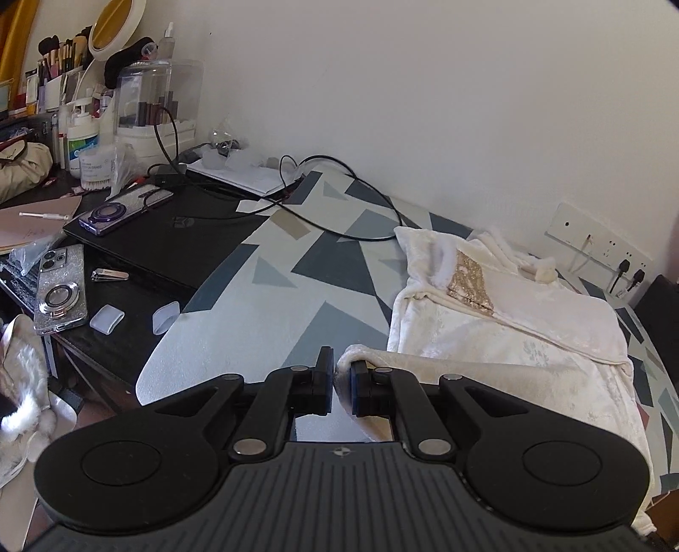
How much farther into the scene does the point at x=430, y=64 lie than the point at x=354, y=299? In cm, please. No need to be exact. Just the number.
13

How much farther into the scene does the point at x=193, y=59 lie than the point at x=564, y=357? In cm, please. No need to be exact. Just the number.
19

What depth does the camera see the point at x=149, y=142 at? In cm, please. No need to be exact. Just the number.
54

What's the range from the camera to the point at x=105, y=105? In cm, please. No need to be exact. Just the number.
50

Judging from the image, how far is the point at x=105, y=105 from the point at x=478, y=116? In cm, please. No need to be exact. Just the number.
85

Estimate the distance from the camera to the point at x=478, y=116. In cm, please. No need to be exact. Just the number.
56

